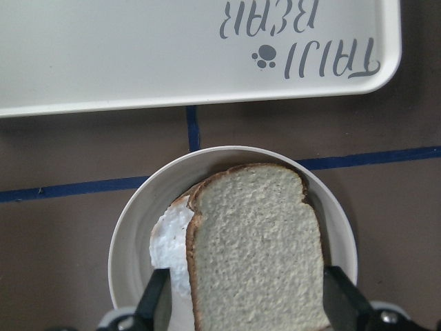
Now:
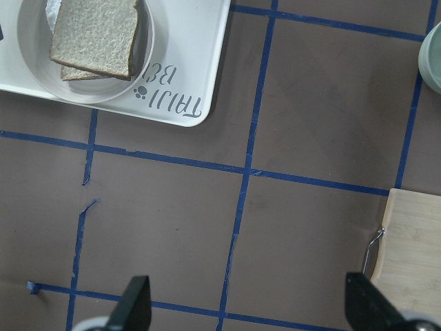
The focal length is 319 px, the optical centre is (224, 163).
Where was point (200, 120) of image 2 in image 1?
[386, 77]
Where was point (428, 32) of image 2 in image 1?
out of view
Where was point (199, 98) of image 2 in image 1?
[371, 39]
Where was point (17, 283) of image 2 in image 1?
out of view
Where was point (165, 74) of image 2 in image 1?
[301, 12]
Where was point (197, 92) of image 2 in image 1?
[365, 30]
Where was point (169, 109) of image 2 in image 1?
[322, 74]
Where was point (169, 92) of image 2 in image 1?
[315, 43]
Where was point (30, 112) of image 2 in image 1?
[81, 141]
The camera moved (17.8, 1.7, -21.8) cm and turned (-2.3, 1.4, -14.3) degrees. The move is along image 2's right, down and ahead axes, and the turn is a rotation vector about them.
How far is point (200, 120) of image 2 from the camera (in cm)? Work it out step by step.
Same point in image 1: (386, 77)
Lens distortion: small
With the camera's turn undone = (386, 77) rotated by (2.3, -1.4, 14.3) degrees = (395, 106)
Shift in x = 395 - 200 = 195 px
Pixels from centre = 395 - 224 = 171 px
Depth = (focal length · move right - pixels from centre · move ahead) / shift = (319 · 17.8 - 171 · (-21.8)) / 195 = (5678.2 - (-3727.8)) / 195 = 9406 / 195 = 48.2 cm
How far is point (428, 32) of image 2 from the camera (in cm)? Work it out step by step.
Same point in image 1: out of view, so can't triangulate
Depth by eye ≈ 47.5 cm
